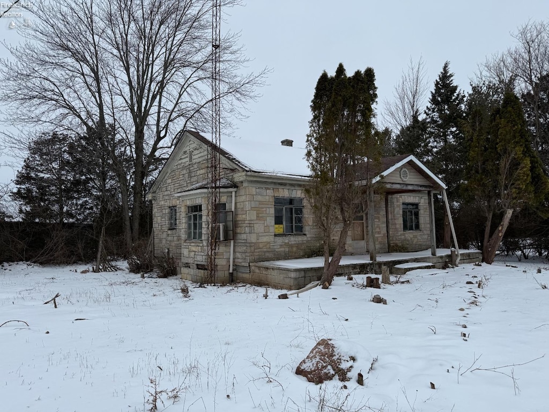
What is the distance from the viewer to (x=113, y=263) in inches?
728

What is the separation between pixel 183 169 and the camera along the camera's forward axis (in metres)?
15.1

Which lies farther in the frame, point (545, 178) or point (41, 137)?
point (41, 137)

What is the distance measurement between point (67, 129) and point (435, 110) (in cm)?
2350

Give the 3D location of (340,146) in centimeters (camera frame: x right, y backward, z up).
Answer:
(164, -878, 149)

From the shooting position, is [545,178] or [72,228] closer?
[545,178]

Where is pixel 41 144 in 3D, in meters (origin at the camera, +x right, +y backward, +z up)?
(-12.54, -18.91, 3.33)

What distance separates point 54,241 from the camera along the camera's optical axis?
17078 millimetres

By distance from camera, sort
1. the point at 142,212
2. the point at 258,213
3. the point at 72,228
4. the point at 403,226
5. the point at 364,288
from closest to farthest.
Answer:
the point at 364,288, the point at 258,213, the point at 403,226, the point at 72,228, the point at 142,212

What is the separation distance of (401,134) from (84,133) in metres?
20.3

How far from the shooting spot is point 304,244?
40.8 ft

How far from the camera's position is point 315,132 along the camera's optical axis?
8.99 meters

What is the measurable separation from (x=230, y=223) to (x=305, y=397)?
8221 mm

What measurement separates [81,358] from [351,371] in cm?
348

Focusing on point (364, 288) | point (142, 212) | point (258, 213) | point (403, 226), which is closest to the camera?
point (364, 288)

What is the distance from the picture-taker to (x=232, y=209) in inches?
454

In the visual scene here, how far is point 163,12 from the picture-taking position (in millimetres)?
20953

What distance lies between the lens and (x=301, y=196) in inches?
492

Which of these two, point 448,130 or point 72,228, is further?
point 448,130

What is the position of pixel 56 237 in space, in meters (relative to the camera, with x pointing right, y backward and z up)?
(-10.83, -17.45, -1.56)

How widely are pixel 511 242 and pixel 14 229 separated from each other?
24.7m

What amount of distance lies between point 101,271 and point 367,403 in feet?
50.6

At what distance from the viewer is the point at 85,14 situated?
779 inches
